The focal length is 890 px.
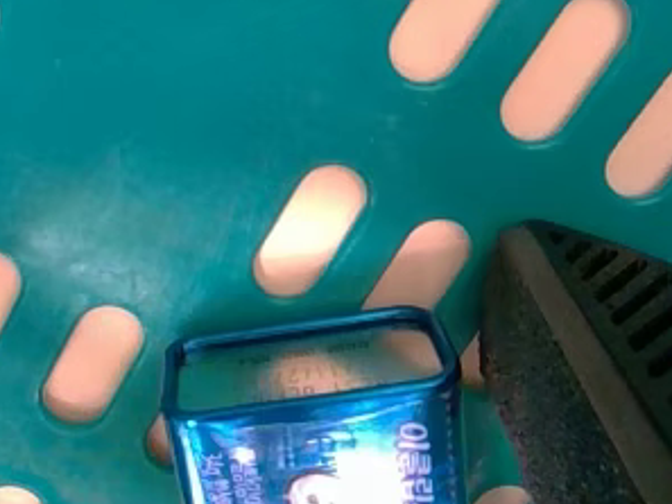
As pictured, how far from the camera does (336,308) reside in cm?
12.9

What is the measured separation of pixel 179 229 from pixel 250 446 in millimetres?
30

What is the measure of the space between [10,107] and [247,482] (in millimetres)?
58

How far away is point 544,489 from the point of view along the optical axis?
0.108 metres

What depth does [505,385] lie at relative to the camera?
0.399 ft

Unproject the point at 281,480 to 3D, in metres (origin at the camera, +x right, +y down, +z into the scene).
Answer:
(-0.007, 0.030, 0.118)

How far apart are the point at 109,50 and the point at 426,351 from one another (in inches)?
2.25

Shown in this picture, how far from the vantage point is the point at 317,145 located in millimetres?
117

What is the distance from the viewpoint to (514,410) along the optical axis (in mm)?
119

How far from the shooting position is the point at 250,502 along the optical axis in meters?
0.119

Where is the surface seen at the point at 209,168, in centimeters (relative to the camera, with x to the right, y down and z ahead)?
(-1.7, -1.1, 11.6)

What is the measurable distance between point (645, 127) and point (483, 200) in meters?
0.023

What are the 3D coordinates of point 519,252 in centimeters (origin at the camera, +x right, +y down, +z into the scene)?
(2.3, 0.0, 11.6)

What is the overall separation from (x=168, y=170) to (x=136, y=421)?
4.1 centimetres

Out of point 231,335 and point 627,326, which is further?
point 231,335

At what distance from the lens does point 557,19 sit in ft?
0.371

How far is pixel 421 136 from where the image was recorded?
4.64 inches

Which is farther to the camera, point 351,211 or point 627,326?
point 351,211

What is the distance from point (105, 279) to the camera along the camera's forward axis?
0.400ft

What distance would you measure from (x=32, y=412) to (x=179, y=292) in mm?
30

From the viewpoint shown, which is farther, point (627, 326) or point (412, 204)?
point (412, 204)
